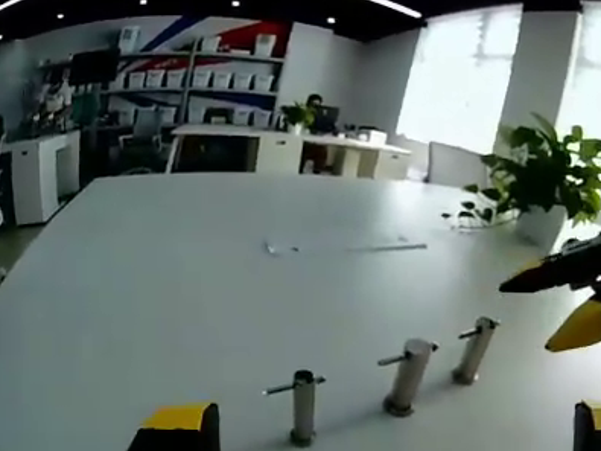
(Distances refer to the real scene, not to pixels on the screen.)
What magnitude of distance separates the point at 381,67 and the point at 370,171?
2541 millimetres

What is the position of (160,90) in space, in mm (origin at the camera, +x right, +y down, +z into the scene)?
(-2325, -2116, 4462)

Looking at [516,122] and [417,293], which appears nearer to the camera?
[417,293]

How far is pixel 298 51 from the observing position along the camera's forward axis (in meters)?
5.021

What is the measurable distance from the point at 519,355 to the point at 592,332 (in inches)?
6.91

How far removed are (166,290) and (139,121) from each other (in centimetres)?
504.5

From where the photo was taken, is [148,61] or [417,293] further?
[148,61]

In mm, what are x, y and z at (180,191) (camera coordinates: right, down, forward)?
(-305, -90, 770)

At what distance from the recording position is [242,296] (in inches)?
14.33

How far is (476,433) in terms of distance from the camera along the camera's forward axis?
187mm

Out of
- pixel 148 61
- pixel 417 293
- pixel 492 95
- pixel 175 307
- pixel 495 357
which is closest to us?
pixel 495 357

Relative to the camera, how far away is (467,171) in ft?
5.531

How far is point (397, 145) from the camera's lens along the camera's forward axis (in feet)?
14.340

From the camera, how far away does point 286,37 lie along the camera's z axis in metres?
4.944

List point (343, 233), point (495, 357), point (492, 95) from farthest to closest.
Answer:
1. point (492, 95)
2. point (343, 233)
3. point (495, 357)

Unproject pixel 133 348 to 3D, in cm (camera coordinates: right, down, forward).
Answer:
(-16.7, 10.5, 26.2)

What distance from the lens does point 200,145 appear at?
15.443ft

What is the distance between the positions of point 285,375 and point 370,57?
5889 mm

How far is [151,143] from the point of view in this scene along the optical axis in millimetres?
4171

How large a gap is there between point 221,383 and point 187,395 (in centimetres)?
3.2

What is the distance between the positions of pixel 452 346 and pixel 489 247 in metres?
0.420

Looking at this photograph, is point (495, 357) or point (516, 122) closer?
point (495, 357)

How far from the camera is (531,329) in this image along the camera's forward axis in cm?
32.6
